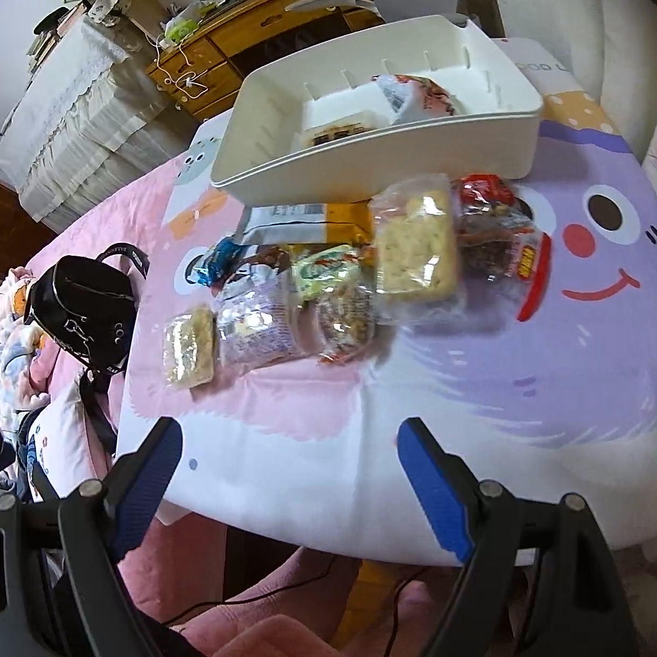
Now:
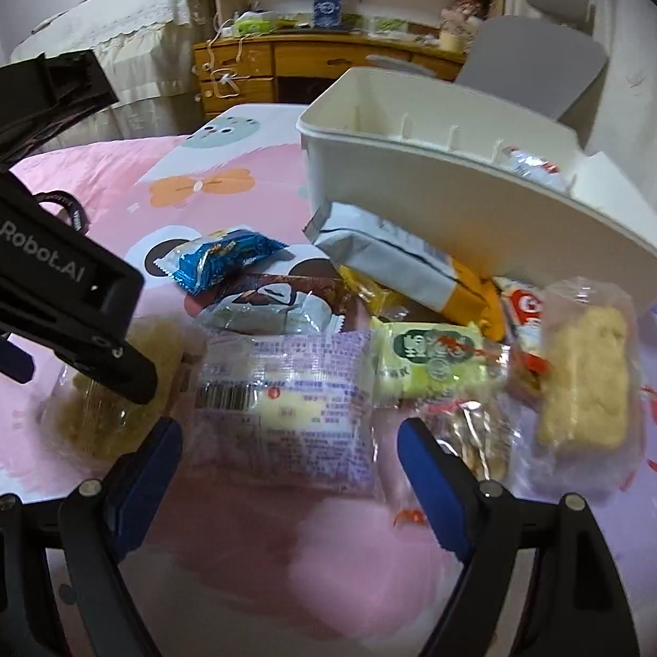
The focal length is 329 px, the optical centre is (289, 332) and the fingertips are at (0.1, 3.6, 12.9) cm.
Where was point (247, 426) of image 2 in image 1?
[237, 338]
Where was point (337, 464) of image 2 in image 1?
[277, 342]
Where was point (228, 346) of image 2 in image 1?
[223, 308]
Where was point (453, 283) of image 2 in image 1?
[324, 225]
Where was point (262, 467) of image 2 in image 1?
[252, 355]
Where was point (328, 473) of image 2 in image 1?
[276, 348]
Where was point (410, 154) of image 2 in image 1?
[270, 168]
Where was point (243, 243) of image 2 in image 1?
[223, 249]
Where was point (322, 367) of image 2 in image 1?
[258, 301]
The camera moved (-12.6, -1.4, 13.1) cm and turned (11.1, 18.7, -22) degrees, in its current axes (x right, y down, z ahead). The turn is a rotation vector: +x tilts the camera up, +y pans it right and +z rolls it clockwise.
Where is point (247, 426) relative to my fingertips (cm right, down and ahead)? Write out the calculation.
Match in image 1: (237, 338)
Lens distortion: small
Corrected for the turn = (237, 338) rotated by (-11.1, -18.7, 22) degrees = (106, 361)
Disparity in x = 106 - 247 = -141 px
Pixels from centre = 106 - 289 = -183 px
Depth = (focal length × move right - pixels from centre × move ahead) / disparity = (329 × (-12.6) - (-183) × 13.1) / (-141) = (-4145.4 - (-2397.3)) / (-141) = -1748.1 / (-141) = 12.4 cm
Right of the camera ≈ -1.7 cm
Down from the camera ≈ 3.7 cm
Offset = (right, down, depth) - fingertips = (-1.7, 3.7, 12.4) - (0.1, 3.6, 12.9) = (-1.8, 0.1, -0.5) cm
Between the fingers? yes
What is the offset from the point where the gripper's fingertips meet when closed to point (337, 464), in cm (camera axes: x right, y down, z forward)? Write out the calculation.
Match in image 1: (277, 342)
Lens distortion: small
Corrected for the turn = (277, 342) rotated by (-11.1, -18.7, 22) degrees = (149, 381)
Disparity in x = 149 - 337 = -188 px
Pixels from centre = 149 - 289 = -140 px
Depth = (focal length × move right - pixels from centre × move ahead) / disparity = (329 × (-12.6) - (-140) × 13.1) / (-188) = (-4145.4 - (-1834)) / (-188) = -2311.4 / (-188) = 12.3 cm
Right of the camera ≈ 1.9 cm
Down from the camera ≈ 5.3 cm
Offset = (right, down, depth) - fingertips = (1.9, 5.3, 12.3) - (0.1, 3.6, 12.9) = (1.8, 1.7, -0.6) cm
Between the fingers? maybe
